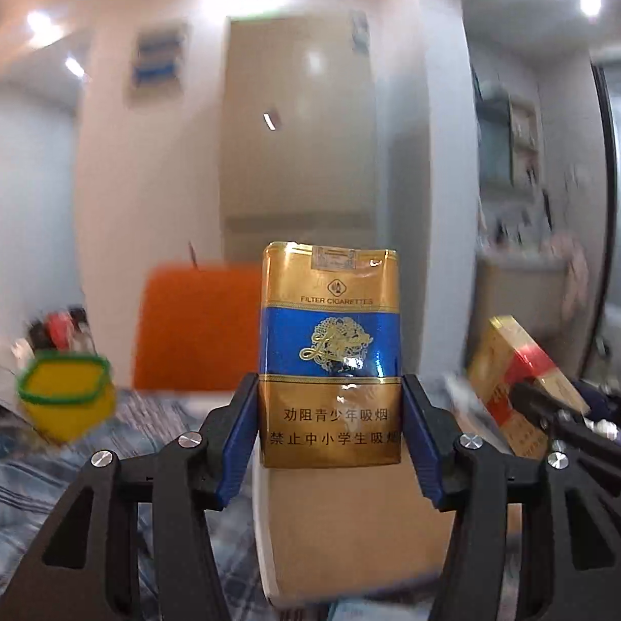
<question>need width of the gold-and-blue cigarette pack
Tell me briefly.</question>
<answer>Close to 2.0in.</answer>
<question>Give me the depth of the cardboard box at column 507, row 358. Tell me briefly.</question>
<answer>Around 6.8in.</answer>
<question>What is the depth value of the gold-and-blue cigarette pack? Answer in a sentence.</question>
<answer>The camera is 4.5in from the gold-and-blue cigarette pack.</answer>
